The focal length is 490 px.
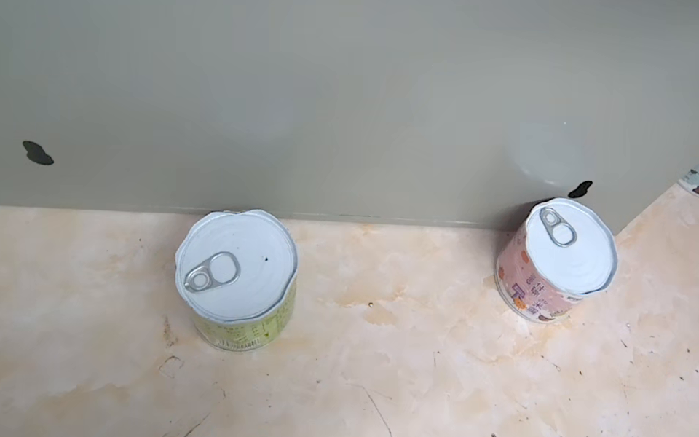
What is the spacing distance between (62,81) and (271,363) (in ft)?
0.67

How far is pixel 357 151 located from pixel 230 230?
0.316 ft

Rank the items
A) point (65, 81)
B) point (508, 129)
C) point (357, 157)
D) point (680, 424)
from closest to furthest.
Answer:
1. point (65, 81)
2. point (508, 129)
3. point (357, 157)
4. point (680, 424)

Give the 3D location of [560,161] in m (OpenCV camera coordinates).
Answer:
(0.152, -0.038, 0.335)

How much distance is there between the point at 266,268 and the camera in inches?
12.55

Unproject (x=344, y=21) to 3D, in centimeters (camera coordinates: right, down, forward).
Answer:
(-0.1, -9.0, 23.9)

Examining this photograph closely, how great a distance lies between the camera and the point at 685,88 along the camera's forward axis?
0.28m

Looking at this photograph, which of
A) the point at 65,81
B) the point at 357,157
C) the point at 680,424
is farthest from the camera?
the point at 680,424

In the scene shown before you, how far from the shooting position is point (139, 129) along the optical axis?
30.9 centimetres

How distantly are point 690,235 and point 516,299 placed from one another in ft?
0.70

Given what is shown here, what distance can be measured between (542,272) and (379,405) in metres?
0.15

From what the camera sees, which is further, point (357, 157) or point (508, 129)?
point (357, 157)

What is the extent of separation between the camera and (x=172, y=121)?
0.989 ft

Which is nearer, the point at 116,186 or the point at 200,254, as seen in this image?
the point at 200,254

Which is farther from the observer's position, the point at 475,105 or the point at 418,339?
the point at 418,339

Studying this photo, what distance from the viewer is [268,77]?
270 mm

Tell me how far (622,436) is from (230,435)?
0.926 ft

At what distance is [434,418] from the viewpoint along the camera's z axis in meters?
0.34

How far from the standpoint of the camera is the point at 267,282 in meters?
0.31

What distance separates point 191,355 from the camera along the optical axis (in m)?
0.35

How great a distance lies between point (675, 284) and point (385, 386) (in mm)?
282

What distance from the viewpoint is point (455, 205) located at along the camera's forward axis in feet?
1.26

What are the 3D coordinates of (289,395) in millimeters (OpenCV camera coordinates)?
(-39, 113, 341)
